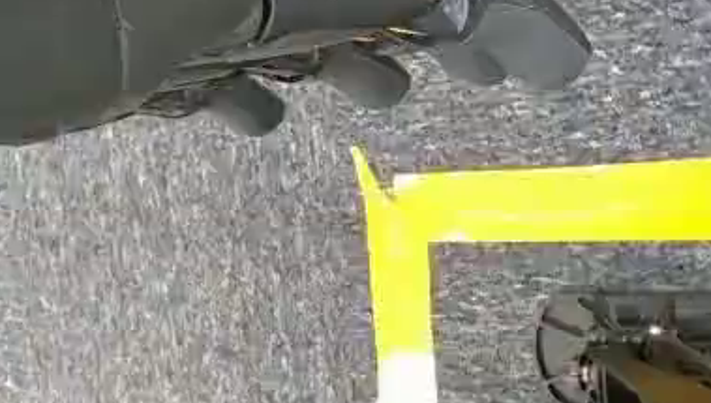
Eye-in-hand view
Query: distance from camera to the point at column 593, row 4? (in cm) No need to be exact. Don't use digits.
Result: Fifty-eight centimetres.
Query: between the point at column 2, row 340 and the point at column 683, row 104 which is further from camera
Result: The point at column 2, row 340.
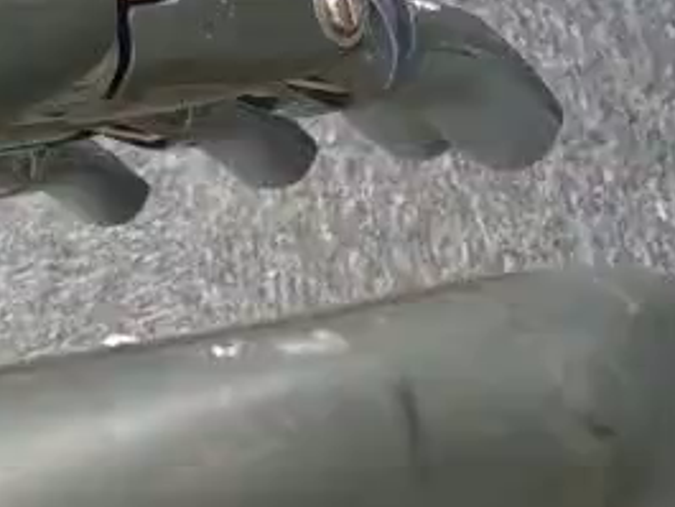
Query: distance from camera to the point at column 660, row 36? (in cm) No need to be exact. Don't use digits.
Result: Seventy-one centimetres.
